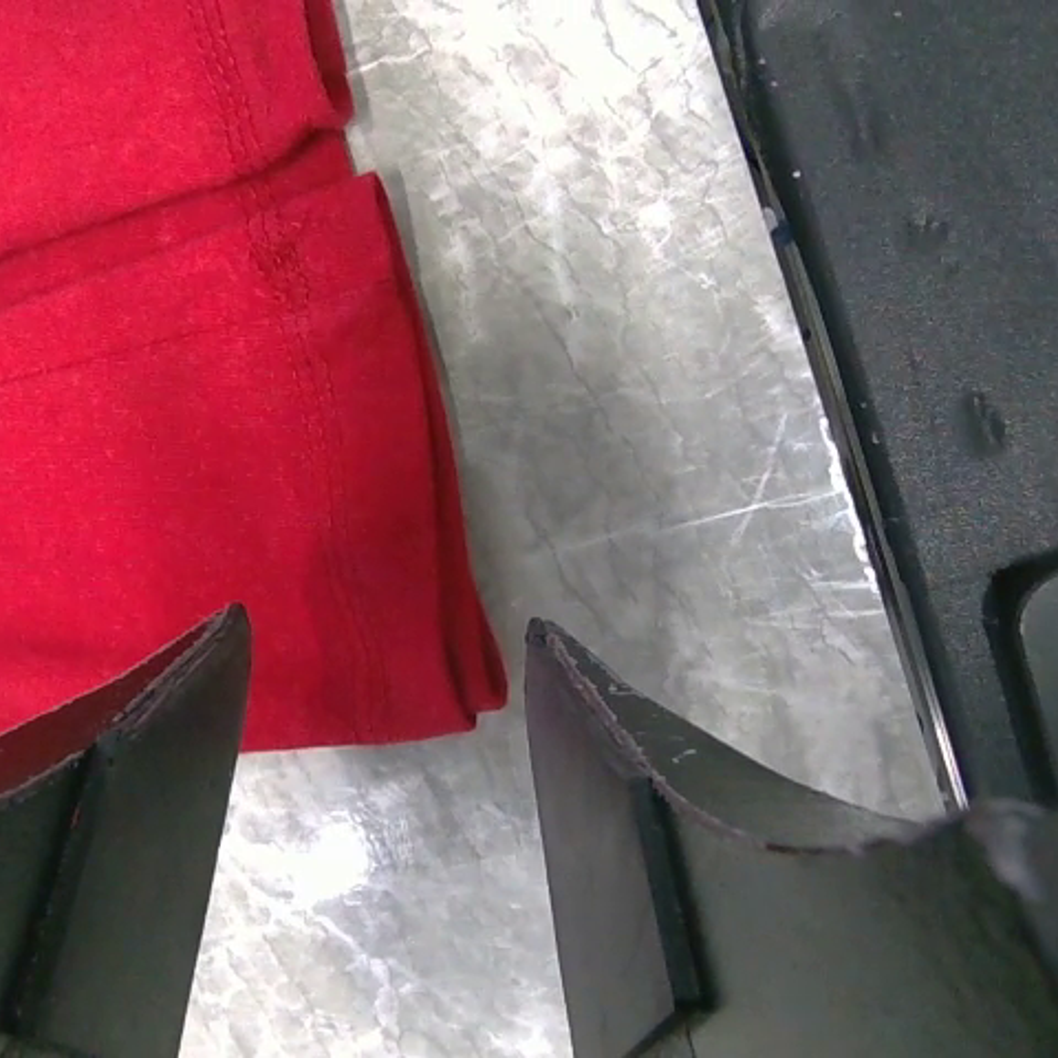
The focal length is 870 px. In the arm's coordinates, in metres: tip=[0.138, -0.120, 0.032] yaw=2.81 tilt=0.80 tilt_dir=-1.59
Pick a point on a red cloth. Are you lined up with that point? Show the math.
Red cloth: at (78, 380)
Spot straight below the gripper: (430, 607)
Gap right in the picture ≈ -0.083 m
Gap up in the picture ≈ 0.045 m
Picture right, in the arm's axes = (cos(yaw), sin(yaw)) = (cos(2.81), sin(2.81)) = (-0.946, 0.326)
Picture up, in the arm's axes = (-sin(yaw), cos(yaw)) = (-0.326, -0.946)
Move = gap right · picture right + gap up · picture up = -0.083 · (-0.946, 0.326) + 0.045 · (-0.326, -0.946) = (0.064, -0.070) m
New position = tip + move = (0.138, -0.120) + (0.064, -0.070) = (0.202, -0.190) m
Length of the move = √(0.064² + (-0.070)²) = 0.095 m
Lined up (within 0.02 m)? 0.095 ≥ 0.02, so no
